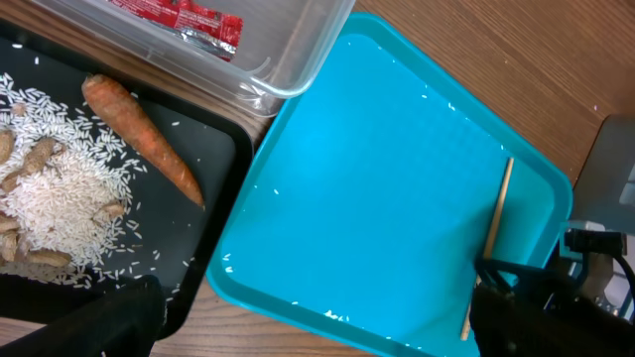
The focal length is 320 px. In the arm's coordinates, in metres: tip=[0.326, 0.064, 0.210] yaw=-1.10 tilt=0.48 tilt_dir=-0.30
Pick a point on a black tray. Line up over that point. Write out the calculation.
Black tray: pixel (182, 229)
Where the gripper would land: (239, 191)
Error right in the image ≈ -0.050 m
Error up in the image ≈ -0.034 m
Image right, in the arm's axes = (cos(yaw), sin(yaw)) = (cos(-1.10), sin(-1.10)) = (0.454, -0.891)
Image up, in the arm's axes = (-sin(yaw), cos(yaw)) = (0.891, 0.454)
Move = error right * image right + error up * image up = -0.050 * (0.454, -0.891) + (-0.034) * (0.891, 0.454) = (-0.053, 0.029) m
Target = tip + move = (0.326, 0.064) + (-0.053, 0.029) = (0.273, 0.093) m
Length of the move = sqrt((-0.053)^2 + 0.029^2) = 0.060 m
Lined up to begin with (within 0.02 m)? 0.060 >= 0.02, so no
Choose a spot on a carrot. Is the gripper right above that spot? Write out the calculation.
Carrot: pixel (113, 104)
Where the gripper would land: (239, 191)
Error right in the image ≈ -0.091 m
Error up in the image ≈ 0.070 m
Image right, in the arm's axes = (cos(yaw), sin(yaw)) = (cos(-1.10), sin(-1.10)) = (0.454, -0.891)
Image up, in the arm's axes = (-sin(yaw), cos(yaw)) = (0.891, 0.454)
Move = error right * image right + error up * image up = -0.091 * (0.454, -0.891) + 0.070 * (0.891, 0.454) = (0.021, 0.113) m
Target = tip + move = (0.326, 0.064) + (0.021, 0.113) = (0.347, 0.177) m
Length of the move = sqrt(0.021^2 + 0.113^2) = 0.115 m
Lined up (within 0.02 m)? 0.115 >= 0.02, so no
